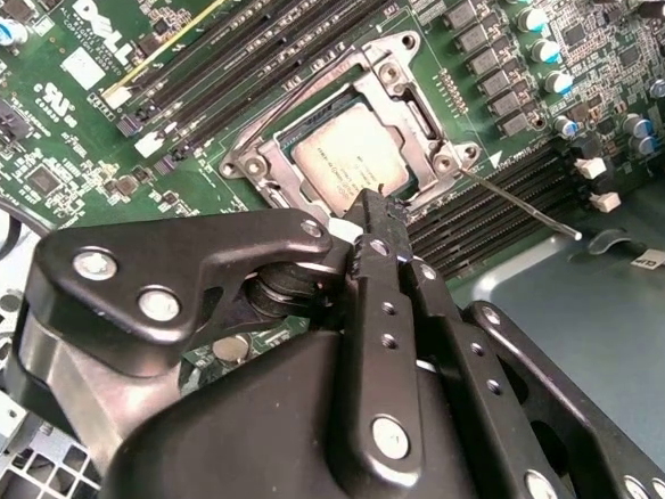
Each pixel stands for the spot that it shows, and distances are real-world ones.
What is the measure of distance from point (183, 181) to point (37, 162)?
0.065 meters

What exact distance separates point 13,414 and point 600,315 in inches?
9.29

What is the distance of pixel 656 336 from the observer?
0.160m

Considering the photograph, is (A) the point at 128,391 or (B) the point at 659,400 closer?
(A) the point at 128,391

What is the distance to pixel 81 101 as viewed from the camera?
0.190 metres

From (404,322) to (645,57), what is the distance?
6.89 inches

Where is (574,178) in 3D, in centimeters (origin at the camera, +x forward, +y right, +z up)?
(19.5, 10.7, 3.1)

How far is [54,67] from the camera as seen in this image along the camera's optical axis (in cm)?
18.3

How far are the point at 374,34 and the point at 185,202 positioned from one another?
11.3 cm

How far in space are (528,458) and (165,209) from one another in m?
0.189

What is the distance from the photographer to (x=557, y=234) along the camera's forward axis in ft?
0.737

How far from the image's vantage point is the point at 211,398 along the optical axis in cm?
6.5

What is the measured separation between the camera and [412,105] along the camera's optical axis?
187 millimetres

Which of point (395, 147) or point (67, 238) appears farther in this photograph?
point (395, 147)

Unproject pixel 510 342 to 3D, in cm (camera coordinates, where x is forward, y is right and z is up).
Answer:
(10.9, 4.4, -2.3)

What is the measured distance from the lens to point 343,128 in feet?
0.620

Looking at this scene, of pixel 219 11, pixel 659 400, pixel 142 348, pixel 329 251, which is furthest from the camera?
pixel 219 11

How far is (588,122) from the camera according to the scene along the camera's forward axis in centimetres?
19.6

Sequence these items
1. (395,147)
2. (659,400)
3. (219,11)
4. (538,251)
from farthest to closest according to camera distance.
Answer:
1. (538,251)
2. (395,147)
3. (219,11)
4. (659,400)

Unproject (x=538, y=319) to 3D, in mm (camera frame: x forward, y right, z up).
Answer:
(199, 92, -31)

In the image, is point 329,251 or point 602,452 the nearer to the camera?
point 602,452

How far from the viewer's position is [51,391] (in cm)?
7.6

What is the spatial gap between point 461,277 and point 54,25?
21.2 cm
